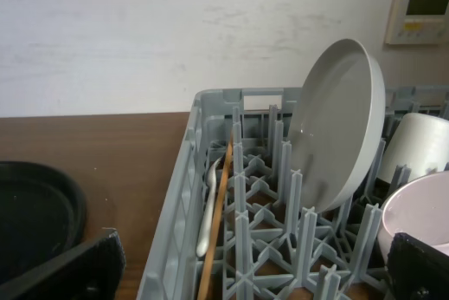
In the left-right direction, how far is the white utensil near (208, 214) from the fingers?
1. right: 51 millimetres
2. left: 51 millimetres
2. left: 51 millimetres

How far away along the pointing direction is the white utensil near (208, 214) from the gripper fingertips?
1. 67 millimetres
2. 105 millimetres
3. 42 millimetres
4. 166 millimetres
4. 166 millimetres

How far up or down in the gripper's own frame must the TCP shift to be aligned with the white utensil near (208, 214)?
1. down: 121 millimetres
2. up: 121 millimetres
1. down: 121 millimetres

